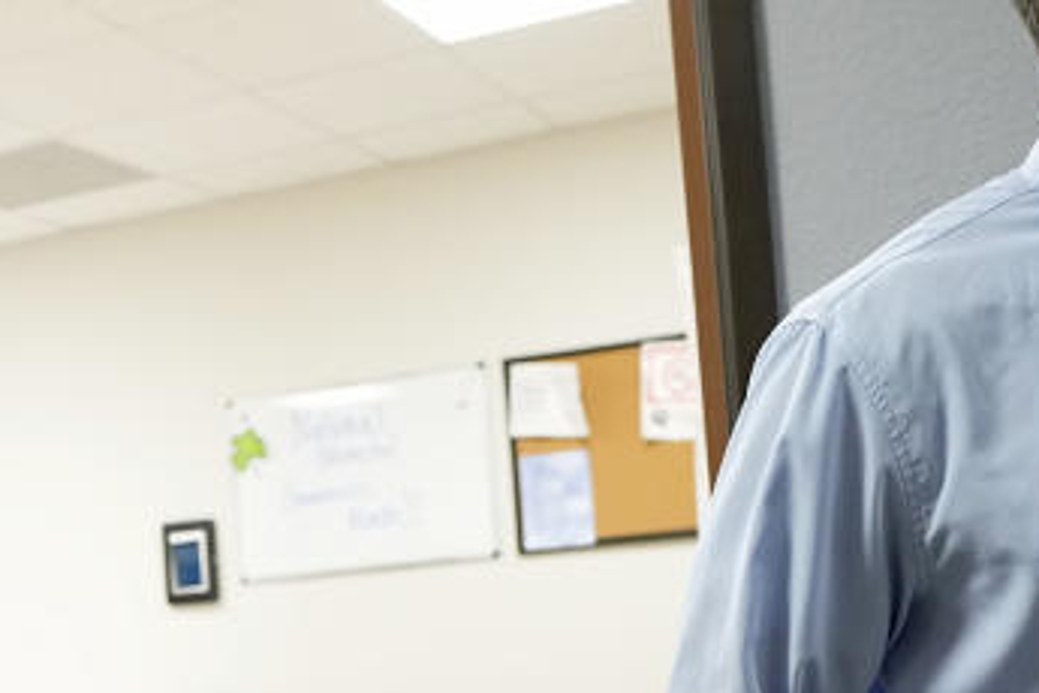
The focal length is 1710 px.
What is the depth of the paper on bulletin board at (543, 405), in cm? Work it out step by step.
Edge pixels: (506, 400), (584, 400)
True span: about 25.7 cm
Span in pixels = 584 - 506 = 78 px
Distance = focal length * true span / span in pixels = 1710 * 25.7 / 78 = 563.4 cm
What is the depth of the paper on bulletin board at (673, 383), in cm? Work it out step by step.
Edge pixels: (669, 338), (670, 442)
True span: about 32.7 cm
Span in pixels = sqrt((670 - 669)^2 + (442 - 338)^2) = 104 px
Distance = focal length * true span / span in pixels = 1710 * 32.7 / 104 = 537.7 cm
